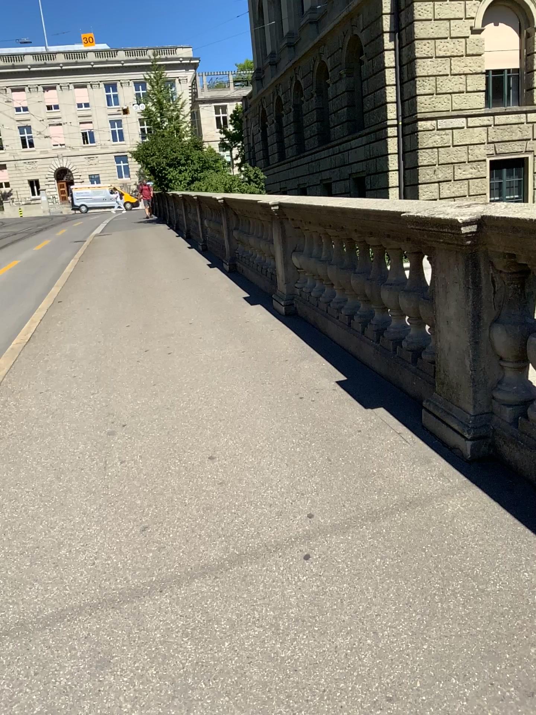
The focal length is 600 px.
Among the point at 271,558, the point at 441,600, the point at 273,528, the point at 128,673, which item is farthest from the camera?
the point at 273,528

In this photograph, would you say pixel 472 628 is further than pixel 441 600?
No

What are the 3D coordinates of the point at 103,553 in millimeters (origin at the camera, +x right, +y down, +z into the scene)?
(-640, 762, 2297)

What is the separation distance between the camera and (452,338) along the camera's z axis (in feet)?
8.88

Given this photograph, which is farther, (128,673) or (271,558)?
(271,558)

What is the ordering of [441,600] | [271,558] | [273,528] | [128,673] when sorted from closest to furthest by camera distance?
[128,673] → [441,600] → [271,558] → [273,528]

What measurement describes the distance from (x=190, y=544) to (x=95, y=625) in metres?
0.47

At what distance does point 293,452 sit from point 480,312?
1.09 metres

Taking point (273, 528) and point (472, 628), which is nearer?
point (472, 628)

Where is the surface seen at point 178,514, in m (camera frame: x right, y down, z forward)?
(-0.38, 0.66, 2.49)

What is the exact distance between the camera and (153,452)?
3.10 metres

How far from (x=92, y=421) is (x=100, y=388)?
1.90 ft

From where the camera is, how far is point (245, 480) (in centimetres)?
270

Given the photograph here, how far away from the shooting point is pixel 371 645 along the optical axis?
5.58ft

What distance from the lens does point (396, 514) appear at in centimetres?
230

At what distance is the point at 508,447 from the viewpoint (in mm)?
2461

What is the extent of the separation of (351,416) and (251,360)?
1.32 m

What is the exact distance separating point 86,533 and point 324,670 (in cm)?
121

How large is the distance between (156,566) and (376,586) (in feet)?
2.62

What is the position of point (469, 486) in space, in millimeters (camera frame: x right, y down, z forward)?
(807, 527, 2402)

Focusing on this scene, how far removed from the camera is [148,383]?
416 cm

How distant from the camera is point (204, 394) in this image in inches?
151

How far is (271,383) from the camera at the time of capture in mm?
3924
